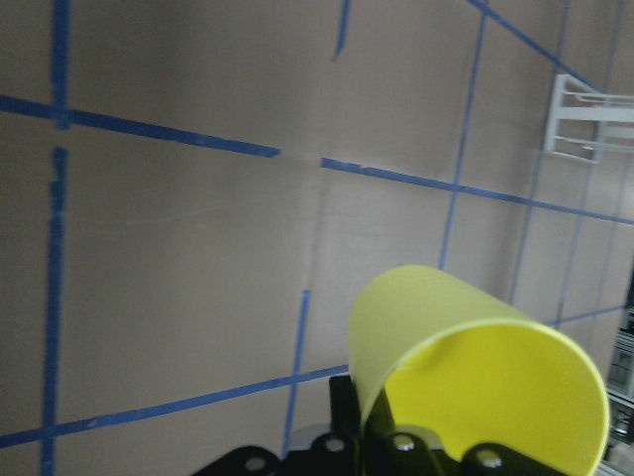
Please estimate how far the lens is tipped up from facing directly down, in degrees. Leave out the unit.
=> 43
